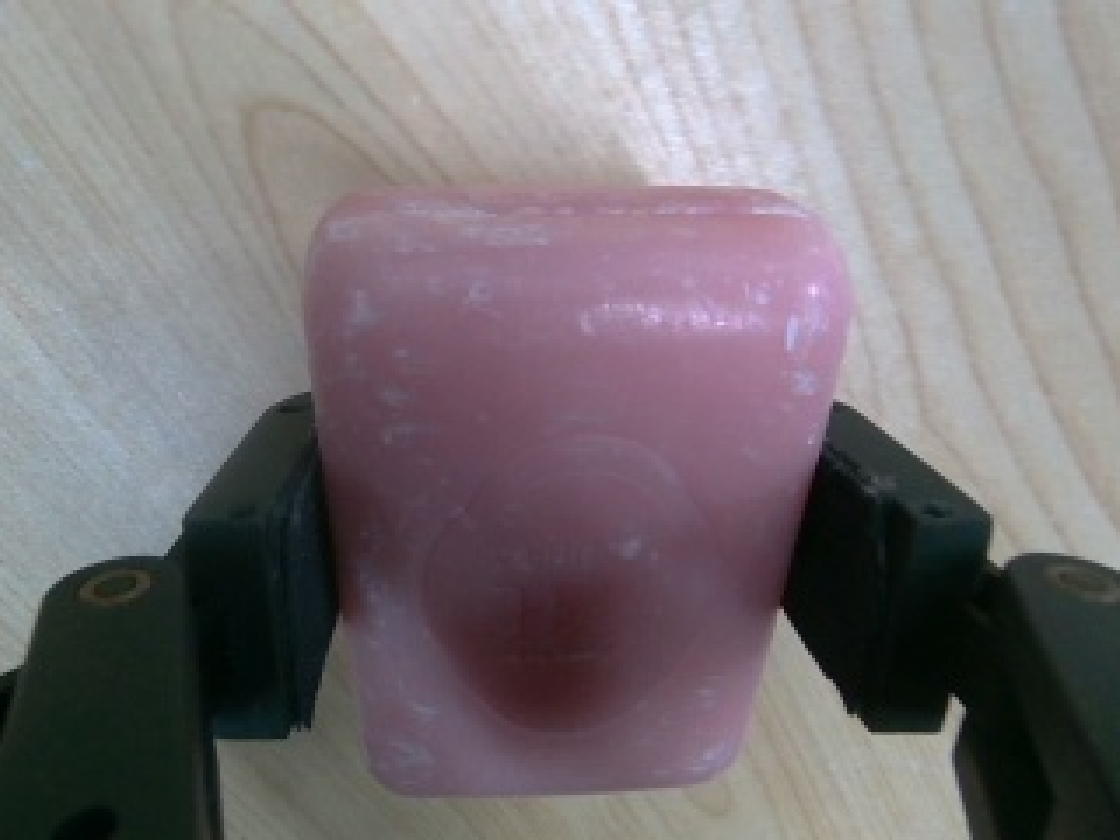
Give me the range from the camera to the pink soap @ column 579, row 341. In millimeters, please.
65
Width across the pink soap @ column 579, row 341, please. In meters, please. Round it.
0.05
